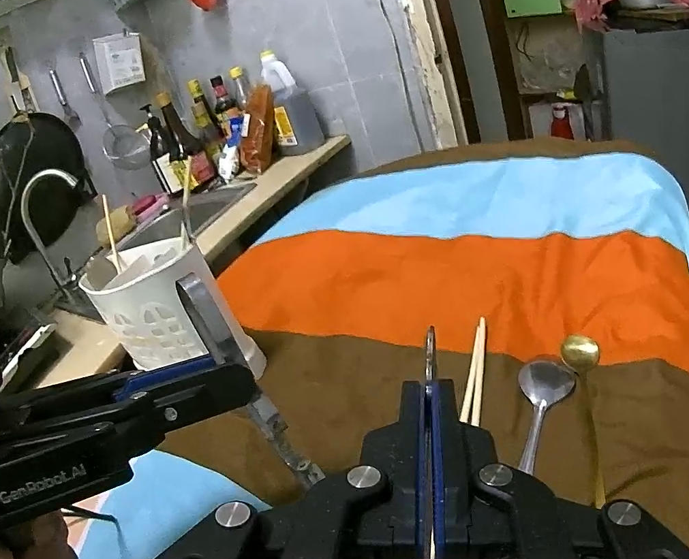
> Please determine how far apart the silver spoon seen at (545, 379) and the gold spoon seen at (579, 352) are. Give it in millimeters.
It comes to 32 mm.
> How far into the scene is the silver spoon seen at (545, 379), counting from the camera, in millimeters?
Maybe 239 mm.
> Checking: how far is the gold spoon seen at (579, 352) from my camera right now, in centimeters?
Roughly 24.3 cm from the viewpoint.
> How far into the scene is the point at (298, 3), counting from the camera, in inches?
30.5 in or so.
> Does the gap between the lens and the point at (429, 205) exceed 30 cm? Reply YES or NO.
YES
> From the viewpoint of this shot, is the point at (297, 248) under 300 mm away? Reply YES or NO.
NO
